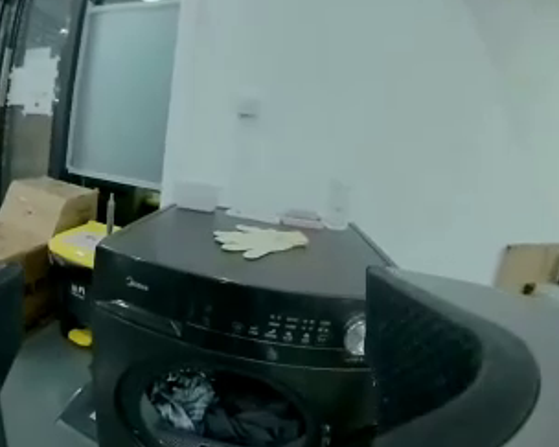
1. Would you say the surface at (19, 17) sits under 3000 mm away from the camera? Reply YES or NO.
YES.
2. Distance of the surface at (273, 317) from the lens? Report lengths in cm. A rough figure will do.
About 47 cm.
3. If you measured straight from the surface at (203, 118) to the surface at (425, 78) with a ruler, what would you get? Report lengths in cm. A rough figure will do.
About 102 cm.
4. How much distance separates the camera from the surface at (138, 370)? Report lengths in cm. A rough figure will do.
About 52 cm.
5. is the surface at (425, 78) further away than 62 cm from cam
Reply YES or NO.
YES.
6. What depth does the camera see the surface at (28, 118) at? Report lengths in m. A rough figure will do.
About 1.41 m.
